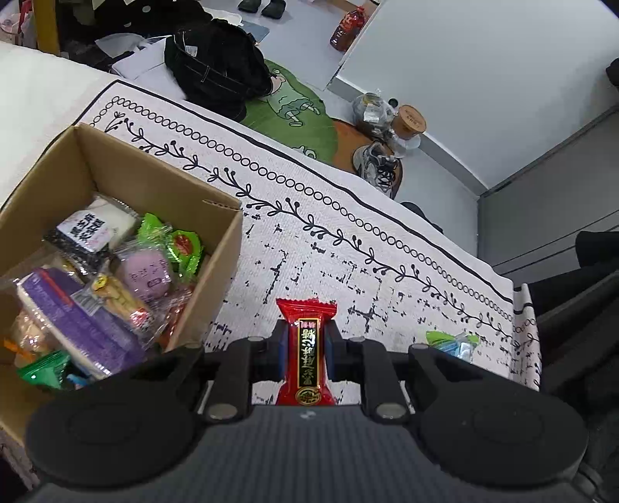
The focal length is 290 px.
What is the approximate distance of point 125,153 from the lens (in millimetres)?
156

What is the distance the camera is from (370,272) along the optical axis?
287mm

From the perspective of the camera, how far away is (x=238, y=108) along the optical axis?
2.697 feet

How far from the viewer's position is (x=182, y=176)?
0.158m

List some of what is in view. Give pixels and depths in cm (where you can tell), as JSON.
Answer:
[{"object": "white patterned cloth", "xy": [348, 247], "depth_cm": 28.6}, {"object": "open brown cardboard box", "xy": [155, 181], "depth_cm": 17.1}, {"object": "green-and-blue wrapper", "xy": [452, 342]}, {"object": "black label", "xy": [306, 348], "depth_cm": 12.8}]

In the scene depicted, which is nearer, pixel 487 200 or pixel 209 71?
pixel 209 71

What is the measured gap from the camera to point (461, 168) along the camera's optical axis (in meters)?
1.167

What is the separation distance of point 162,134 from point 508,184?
1.388 m

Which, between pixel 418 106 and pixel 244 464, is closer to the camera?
pixel 244 464

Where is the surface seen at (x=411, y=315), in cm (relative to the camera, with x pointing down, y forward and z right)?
(6.1, 28.7, 11.2)

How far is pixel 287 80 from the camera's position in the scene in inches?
39.56

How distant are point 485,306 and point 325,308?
0.972 feet

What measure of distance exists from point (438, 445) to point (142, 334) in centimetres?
17.5

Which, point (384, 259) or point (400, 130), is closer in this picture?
point (384, 259)

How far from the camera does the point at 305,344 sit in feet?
0.424

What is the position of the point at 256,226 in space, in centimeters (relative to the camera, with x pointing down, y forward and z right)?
(-3.0, 26.8, -4.7)

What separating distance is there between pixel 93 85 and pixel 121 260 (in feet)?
0.899

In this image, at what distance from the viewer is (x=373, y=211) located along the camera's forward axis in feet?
1.041
